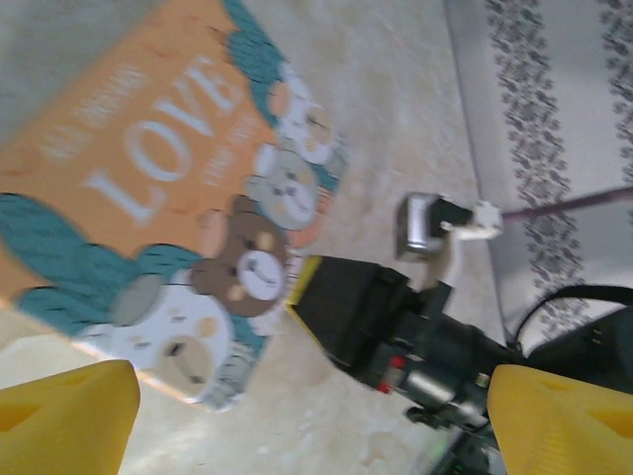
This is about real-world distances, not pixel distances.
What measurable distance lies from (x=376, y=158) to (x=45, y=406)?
368mm

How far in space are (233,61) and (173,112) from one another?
0.046 m

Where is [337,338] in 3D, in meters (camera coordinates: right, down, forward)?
(0.016, 0.055, 0.219)

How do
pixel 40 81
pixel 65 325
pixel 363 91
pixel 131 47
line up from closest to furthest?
pixel 65 325
pixel 131 47
pixel 40 81
pixel 363 91

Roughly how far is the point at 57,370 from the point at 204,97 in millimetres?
148

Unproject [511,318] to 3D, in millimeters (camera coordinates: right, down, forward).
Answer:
(341, 131, 654)

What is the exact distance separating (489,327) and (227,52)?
53.4 centimetres

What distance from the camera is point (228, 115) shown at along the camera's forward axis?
184 mm

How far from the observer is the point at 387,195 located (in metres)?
0.409

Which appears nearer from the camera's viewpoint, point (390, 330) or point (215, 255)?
point (215, 255)

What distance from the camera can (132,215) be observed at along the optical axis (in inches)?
5.79

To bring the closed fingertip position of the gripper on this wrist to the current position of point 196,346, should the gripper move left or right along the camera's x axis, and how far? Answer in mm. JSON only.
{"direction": "left", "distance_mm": 48}

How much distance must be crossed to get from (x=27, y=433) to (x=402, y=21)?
0.531 metres

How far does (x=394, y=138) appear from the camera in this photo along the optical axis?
431mm

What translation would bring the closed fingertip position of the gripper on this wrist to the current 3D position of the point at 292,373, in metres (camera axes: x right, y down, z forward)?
(-0.014, 0.065, 0.197)

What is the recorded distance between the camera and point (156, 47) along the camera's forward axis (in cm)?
16.1

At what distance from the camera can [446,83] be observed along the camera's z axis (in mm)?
546

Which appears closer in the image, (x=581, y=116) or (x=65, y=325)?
(x=65, y=325)

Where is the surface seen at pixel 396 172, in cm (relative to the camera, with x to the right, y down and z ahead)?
(9.4, -7.4, 42.5)

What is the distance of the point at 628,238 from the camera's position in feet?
1.752

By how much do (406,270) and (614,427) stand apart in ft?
1.149

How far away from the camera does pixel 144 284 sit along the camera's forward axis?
0.485ft

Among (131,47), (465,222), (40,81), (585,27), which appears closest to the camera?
(131,47)

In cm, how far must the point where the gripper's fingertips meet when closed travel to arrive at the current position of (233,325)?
8.7

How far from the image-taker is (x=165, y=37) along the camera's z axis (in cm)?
16.4

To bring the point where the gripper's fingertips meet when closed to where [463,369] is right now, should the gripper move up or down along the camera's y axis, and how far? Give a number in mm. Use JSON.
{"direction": "down", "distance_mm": 37}

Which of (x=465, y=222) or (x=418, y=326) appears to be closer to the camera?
(x=418, y=326)
